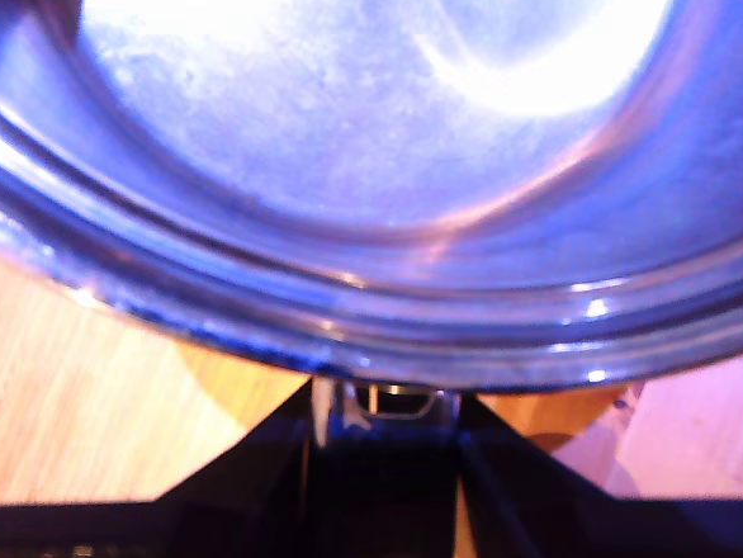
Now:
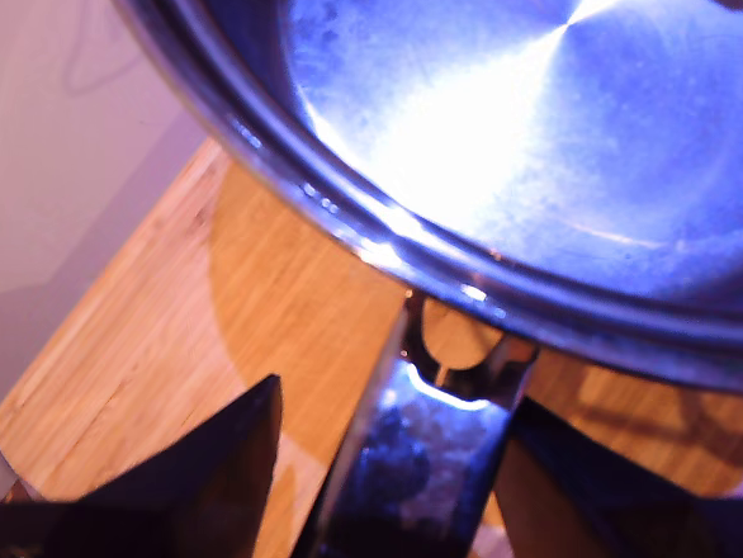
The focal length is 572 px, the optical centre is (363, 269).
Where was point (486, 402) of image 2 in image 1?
moved
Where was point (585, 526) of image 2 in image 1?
on the gripper
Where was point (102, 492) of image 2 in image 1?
on the gripper
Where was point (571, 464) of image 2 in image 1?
on the gripper
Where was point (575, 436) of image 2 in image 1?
on the gripper
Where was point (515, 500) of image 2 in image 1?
on the gripper
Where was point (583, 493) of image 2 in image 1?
on the gripper
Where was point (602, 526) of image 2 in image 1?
on the gripper
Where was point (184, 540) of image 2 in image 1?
on the gripper
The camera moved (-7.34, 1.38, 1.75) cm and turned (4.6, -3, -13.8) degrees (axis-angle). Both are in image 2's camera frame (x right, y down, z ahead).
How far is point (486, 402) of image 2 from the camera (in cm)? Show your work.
Match in image 1: it moved, so can't triangulate
Estimated depth ≈ 9.1 cm
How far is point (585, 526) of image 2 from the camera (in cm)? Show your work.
Match in image 1: it moves with the camera, so can't triangulate
Estimated depth ≈ 8.0 cm
